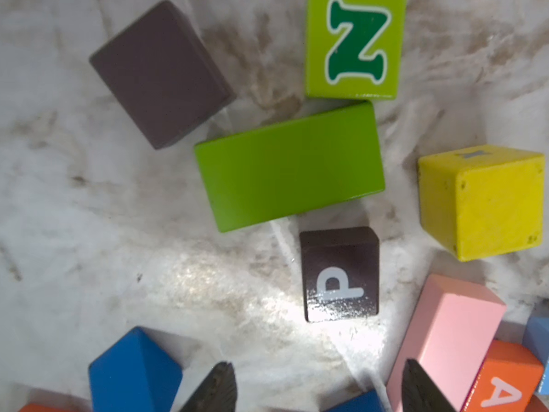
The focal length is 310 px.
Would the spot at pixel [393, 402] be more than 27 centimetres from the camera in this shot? no
